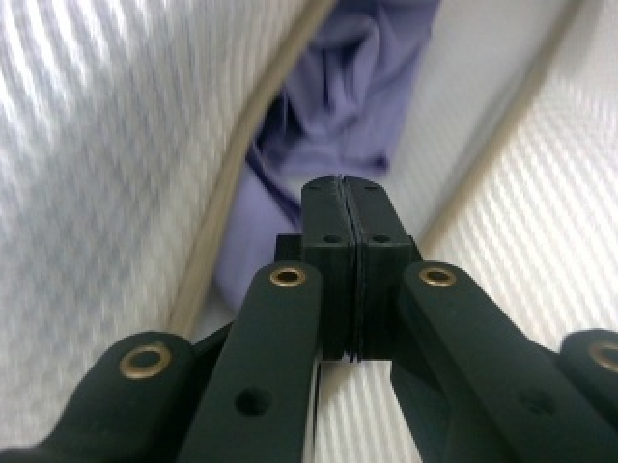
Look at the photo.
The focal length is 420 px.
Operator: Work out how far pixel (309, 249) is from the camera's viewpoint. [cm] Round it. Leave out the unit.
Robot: 8
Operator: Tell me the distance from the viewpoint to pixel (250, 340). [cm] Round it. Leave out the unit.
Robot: 6
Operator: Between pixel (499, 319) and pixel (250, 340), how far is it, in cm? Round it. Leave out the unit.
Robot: 4
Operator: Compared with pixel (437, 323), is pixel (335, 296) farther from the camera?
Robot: Yes
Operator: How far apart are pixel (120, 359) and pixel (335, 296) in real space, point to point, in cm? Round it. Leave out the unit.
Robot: 4
